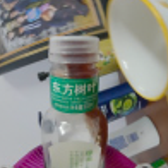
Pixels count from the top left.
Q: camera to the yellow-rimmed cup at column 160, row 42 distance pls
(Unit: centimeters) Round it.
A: 15 cm
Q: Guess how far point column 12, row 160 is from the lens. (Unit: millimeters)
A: 493 mm
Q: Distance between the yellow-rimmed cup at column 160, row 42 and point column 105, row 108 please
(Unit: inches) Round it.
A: 7 in
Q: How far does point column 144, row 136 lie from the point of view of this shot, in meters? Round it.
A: 0.29 m
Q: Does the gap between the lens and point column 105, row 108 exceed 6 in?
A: Yes
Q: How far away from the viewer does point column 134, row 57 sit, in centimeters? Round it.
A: 16 cm
